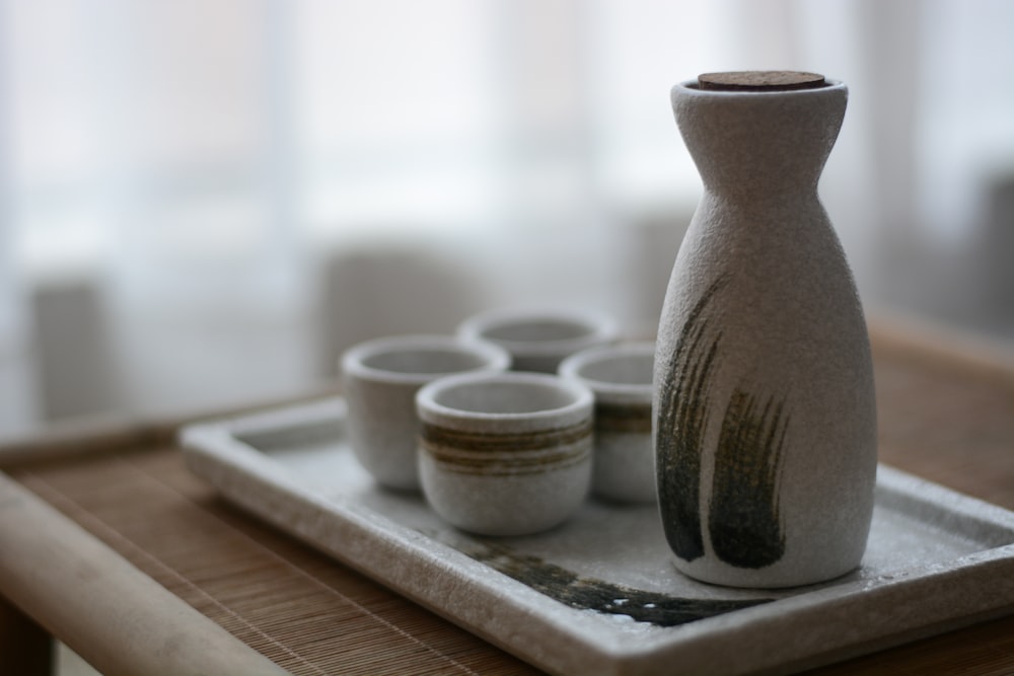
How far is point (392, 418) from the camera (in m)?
0.872
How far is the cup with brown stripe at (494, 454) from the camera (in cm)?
81.9
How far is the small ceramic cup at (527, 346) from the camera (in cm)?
96.1
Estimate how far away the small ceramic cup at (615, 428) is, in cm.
85.0
